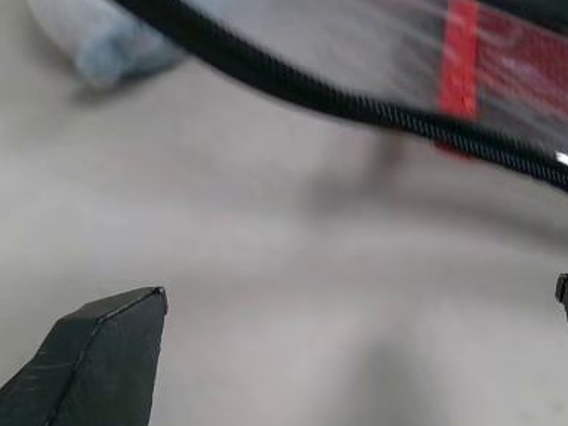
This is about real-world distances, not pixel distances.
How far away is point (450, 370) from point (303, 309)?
0.039 m

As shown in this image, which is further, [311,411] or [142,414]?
[311,411]

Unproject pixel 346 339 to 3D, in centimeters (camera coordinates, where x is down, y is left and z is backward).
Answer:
(3.2, -1.6, -14.5)

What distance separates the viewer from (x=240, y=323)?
0.477 feet

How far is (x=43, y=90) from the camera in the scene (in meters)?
0.195

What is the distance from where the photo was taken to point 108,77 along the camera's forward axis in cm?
19.4

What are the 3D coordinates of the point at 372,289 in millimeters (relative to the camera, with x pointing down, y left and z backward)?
(20, -24, -154)

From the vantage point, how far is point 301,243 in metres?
0.165

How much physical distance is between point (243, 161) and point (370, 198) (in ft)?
0.134

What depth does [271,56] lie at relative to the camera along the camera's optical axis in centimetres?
12.0

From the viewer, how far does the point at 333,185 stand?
0.179 meters

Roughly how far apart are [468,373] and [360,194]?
6.2cm

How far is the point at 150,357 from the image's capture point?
96 millimetres

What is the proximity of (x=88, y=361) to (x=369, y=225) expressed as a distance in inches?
4.34

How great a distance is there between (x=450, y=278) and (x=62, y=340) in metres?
0.112

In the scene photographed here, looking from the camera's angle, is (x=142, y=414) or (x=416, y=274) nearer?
(x=142, y=414)

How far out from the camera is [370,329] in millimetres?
147

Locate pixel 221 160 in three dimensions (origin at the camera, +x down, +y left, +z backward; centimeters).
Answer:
(-1.6, 1.9, -18.1)

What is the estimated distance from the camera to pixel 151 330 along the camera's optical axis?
0.319 ft
